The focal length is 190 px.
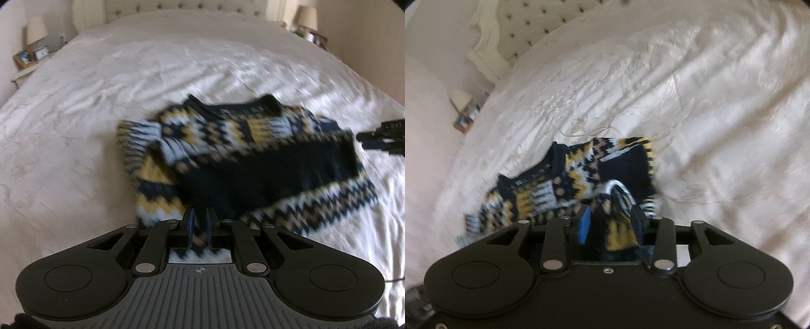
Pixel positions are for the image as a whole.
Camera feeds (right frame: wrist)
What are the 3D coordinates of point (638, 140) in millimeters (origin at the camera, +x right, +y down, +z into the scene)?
(36, -32, 236)

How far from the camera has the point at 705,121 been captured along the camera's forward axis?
217mm

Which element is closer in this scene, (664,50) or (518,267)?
(518,267)

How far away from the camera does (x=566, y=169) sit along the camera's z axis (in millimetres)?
287

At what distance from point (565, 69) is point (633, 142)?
0.525 m

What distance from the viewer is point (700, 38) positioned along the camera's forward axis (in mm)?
336

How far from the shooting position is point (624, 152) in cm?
23.5

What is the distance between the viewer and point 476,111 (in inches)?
53.16

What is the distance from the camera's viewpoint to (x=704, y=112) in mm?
226

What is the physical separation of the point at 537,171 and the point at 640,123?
0.649 feet

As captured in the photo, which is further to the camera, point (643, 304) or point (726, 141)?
point (726, 141)

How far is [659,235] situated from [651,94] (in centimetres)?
26.6

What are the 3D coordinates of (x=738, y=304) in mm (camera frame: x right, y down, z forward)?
(35, 38, 32)

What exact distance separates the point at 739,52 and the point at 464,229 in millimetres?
756

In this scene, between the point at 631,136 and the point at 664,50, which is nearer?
the point at 631,136

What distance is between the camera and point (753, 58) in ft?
0.739

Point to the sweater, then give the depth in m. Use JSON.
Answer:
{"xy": [581, 177], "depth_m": 0.251}

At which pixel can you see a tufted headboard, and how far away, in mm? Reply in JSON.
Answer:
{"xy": [531, 23], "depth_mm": 995}

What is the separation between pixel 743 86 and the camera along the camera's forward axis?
0.695 ft
